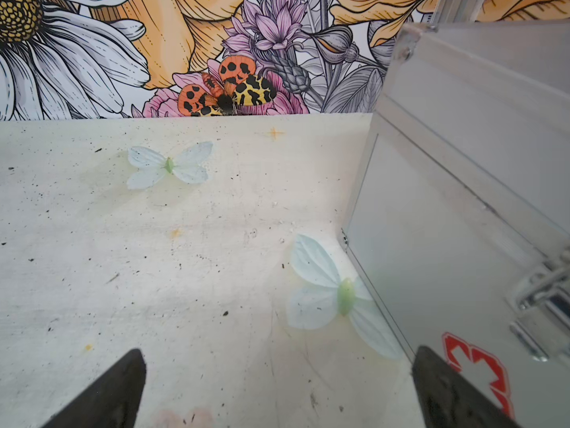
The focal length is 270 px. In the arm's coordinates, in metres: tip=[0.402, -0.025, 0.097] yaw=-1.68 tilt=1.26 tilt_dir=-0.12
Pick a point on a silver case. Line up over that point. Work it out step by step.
Silver case: at (522, 155)
Going straight down, the gripper lands at: (276, 417)
Error right in the picture ≈ 0.086 m
Error up in the picture ≈ 0.049 m
Picture right, in the arm's axes = (cos(yaw), sin(yaw)) = (cos(-1.68), sin(-1.68)) = (-0.109, -0.994)
Picture up, in the arm's axes = (-sin(yaw), cos(yaw)) = (0.994, -0.109)
Move = error right × picture right + error up × picture up = 0.086 × (-0.109, -0.994) + 0.049 × (0.994, -0.109) = (0.039, -0.091) m
New position = tip + move = (0.402, -0.025) + (0.039, -0.091) = (0.441, -0.116) m
Length of the move = √(0.039² + (-0.091)²) = 0.099 m
Lined up already (within 0.02 m)? 0.099 ≥ 0.02, so no
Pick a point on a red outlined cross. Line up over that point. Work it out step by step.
Red outlined cross: at (482, 366)
Going straight down, the gripper lands at: (276, 417)
Error right in the picture ≈ 0.099 m
Error up in the picture ≈ 0.010 m
Picture right, in the arm's axes = (cos(yaw), sin(yaw)) = (cos(-1.68), sin(-1.68)) = (-0.109, -0.994)
Picture up, in the arm's axes = (-sin(yaw), cos(yaw)) = (0.994, -0.109)
Move = error right × picture right + error up × picture up = 0.099 × (-0.109, -0.994) + 0.010 × (0.994, -0.109) = (-0.001, -0.099) m
New position = tip + move = (0.402, -0.025) + (-0.001, -0.099) = (0.401, -0.124) m
Length of the move = √((-0.001)² + (-0.099)²) = 0.099 m
Lined up already (within 0.02 m)? 0.099 ≥ 0.02, so no
